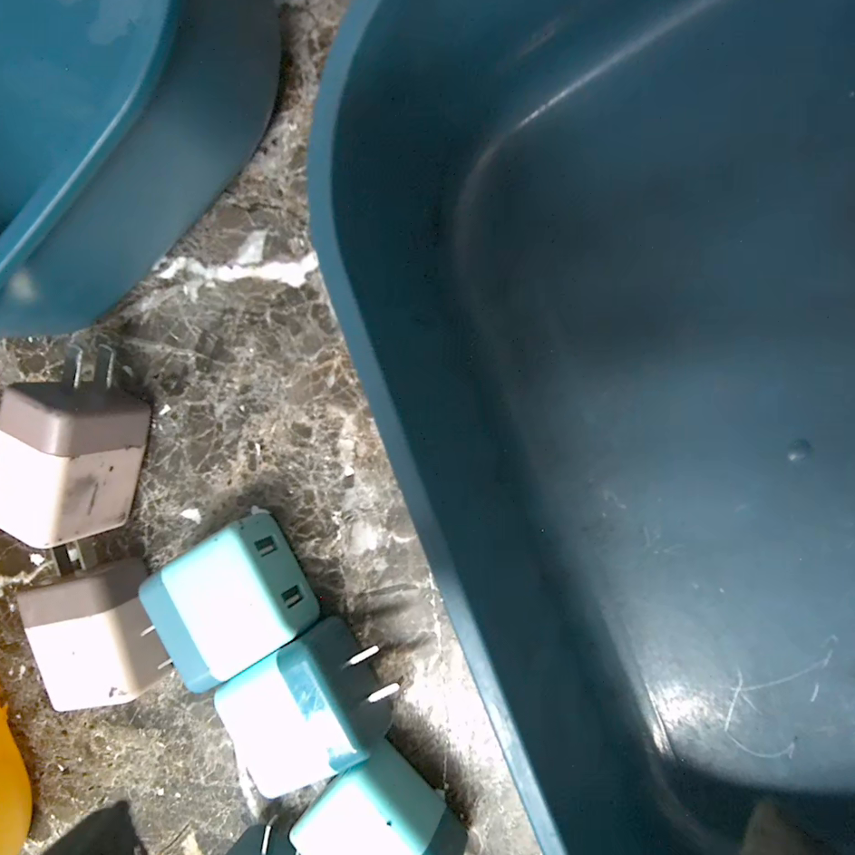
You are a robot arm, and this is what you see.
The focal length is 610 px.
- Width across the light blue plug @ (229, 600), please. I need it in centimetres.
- 5.0 centimeters.
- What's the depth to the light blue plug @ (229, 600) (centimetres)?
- 19.5 centimeters.
